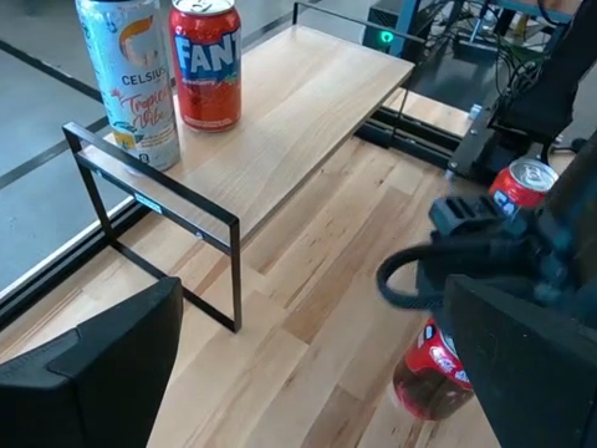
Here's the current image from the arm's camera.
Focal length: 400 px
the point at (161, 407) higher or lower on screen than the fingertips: lower
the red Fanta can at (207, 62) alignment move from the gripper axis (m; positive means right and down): (-0.07, -0.07)
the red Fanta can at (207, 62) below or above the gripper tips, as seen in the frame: above
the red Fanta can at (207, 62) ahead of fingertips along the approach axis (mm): 291
